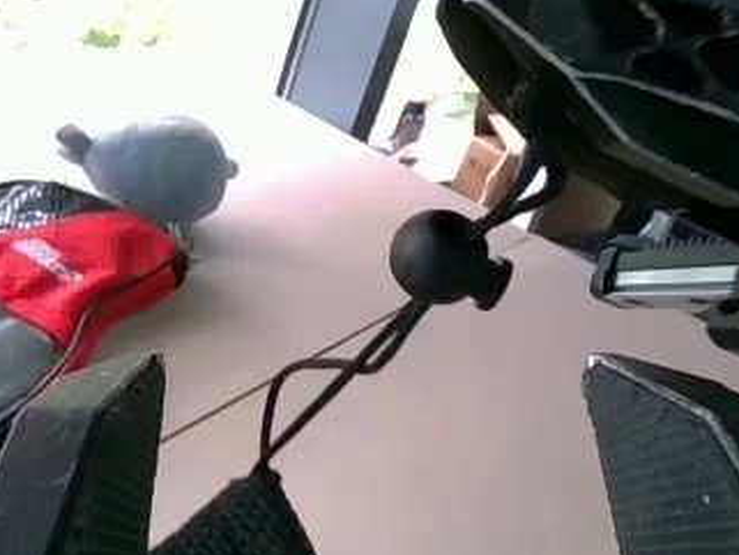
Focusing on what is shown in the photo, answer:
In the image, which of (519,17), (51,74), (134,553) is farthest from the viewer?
(51,74)

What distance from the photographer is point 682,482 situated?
8.3 centimetres

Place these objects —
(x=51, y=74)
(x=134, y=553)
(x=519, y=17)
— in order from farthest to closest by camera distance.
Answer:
1. (x=51, y=74)
2. (x=519, y=17)
3. (x=134, y=553)

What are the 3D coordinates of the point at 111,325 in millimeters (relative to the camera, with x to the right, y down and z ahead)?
(-119, 22, 410)

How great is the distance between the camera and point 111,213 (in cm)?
44.7

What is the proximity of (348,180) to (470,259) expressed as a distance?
0.553 m

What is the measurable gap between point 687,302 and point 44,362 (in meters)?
0.267

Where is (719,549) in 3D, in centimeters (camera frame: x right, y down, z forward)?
(2.8, 2.2, 7.5)

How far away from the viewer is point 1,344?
34.4cm

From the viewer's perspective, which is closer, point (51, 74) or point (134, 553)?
point (134, 553)

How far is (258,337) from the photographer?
44.5cm

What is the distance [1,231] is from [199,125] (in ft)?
0.429

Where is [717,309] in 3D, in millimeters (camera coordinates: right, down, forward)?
(51, 5, 138)

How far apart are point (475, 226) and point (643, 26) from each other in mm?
38

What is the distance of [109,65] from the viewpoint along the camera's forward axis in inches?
28.66

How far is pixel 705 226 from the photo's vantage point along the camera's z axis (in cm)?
13.0

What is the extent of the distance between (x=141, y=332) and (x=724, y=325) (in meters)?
0.320

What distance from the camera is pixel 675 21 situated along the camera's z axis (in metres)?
0.116

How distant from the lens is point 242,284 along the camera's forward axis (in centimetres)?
48.8

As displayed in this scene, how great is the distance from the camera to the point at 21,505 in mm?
66

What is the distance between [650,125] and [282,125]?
65.7 cm
